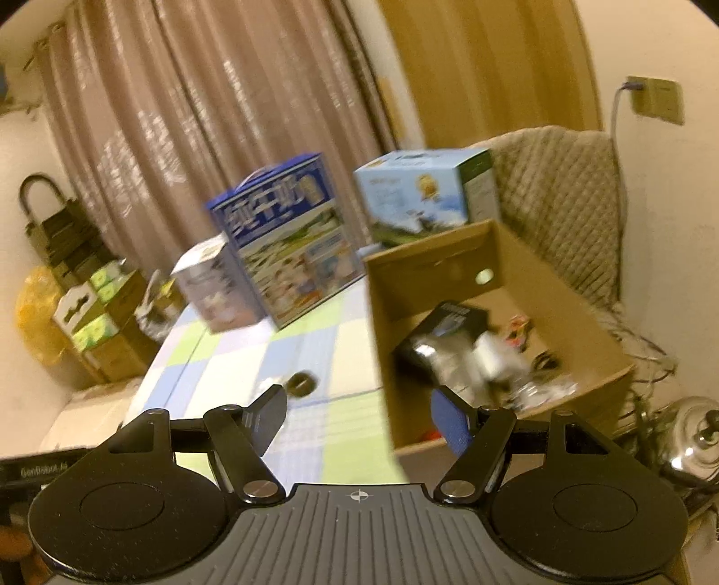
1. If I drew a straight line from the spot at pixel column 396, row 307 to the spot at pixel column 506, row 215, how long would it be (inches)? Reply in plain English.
Straight-line distance, the spot at pixel column 396, row 307 to the spot at pixel column 506, row 215: 15 inches.
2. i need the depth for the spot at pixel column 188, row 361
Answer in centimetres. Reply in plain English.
The depth of the spot at pixel column 188, row 361 is 70 centimetres.
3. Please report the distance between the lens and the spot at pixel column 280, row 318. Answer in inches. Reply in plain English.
The spot at pixel column 280, row 318 lies at roughly 26 inches from the camera.
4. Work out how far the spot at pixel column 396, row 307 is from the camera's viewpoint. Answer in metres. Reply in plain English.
The spot at pixel column 396, row 307 is at a depth of 0.56 metres.
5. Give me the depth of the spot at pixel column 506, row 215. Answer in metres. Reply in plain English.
Along the camera's viewing axis, the spot at pixel column 506, row 215 is 0.71 metres out.
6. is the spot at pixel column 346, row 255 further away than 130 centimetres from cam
No
